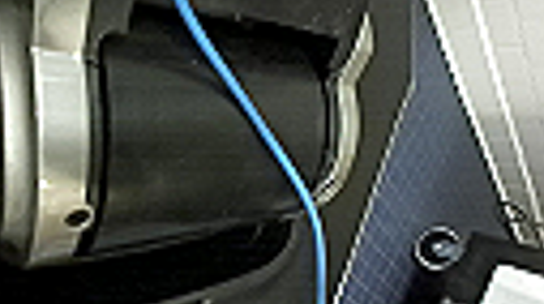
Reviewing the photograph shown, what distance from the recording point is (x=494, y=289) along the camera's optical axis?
3.148 ft

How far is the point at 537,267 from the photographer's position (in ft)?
3.099

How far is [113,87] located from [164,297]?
144 mm

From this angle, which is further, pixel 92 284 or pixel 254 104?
pixel 92 284

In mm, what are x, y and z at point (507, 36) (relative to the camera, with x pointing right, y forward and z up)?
(603, 1019, 296)

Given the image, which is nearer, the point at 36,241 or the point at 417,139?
the point at 36,241

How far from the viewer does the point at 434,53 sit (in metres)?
1.100

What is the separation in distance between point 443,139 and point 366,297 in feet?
1.776

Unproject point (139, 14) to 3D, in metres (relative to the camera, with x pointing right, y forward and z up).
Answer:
(-0.053, 0.153, 0.055)

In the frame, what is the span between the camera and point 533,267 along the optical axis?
949 millimetres

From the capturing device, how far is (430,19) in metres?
1.059

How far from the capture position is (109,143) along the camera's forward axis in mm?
134

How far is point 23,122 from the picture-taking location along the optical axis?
124 mm

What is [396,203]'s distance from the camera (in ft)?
3.456

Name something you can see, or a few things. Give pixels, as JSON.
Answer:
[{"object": "blue cable", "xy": [267, 139]}]

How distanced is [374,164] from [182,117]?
29.5cm

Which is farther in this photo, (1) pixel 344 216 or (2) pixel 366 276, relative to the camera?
(2) pixel 366 276

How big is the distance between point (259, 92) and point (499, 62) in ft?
3.717
